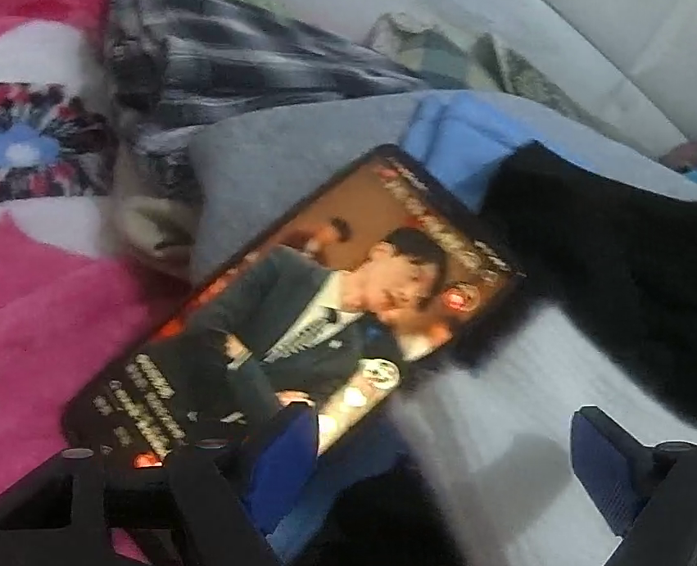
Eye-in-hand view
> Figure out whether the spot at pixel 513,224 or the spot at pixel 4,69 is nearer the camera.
The spot at pixel 513,224 is in front.
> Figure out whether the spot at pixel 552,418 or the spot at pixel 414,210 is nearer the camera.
The spot at pixel 552,418 is in front.
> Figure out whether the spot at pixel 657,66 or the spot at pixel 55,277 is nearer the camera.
The spot at pixel 55,277 is in front.
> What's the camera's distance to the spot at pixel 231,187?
It's 8.7 inches away.
